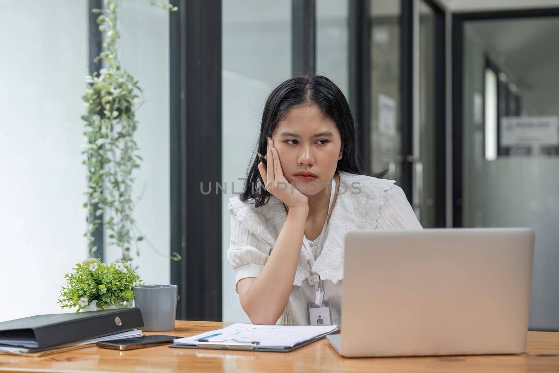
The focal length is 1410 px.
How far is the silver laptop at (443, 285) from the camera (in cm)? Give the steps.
Edges: (342, 294), (530, 290)
Real size across the view ≈ 32.8 cm
Size in pixels = √((530 − 342)² + (294 − 290)²) = 188 px
Distance from the camera = focal length × real size ÷ size in pixels = 1410 × 32.8 ÷ 188 = 246.0 cm
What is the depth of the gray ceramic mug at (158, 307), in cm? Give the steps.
Edges: (155, 284), (155, 331)
Real size across the view ≈ 9.3 cm
Size in pixels = 331 − 284 = 47 px
Distance from the camera = focal length × real size ÷ size in pixels = 1410 × 9.3 ÷ 47 = 279.0 cm
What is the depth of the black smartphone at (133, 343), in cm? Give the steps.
Edges: (99, 347), (181, 337)
Real size across the view ≈ 15.3 cm
Size in pixels = √((181 − 99)² + (347 − 337)²) = 83 px
Distance from the camera = focal length × real size ÷ size in pixels = 1410 × 15.3 ÷ 83 = 259.9 cm
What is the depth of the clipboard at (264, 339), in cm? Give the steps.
Edges: (171, 346), (338, 329)
Real size across the view ≈ 30.4 cm
Size in pixels = √((338 − 171)² + (346 − 329)²) = 168 px
Distance from the camera = focal length × real size ÷ size in pixels = 1410 × 30.4 ÷ 168 = 255.1 cm
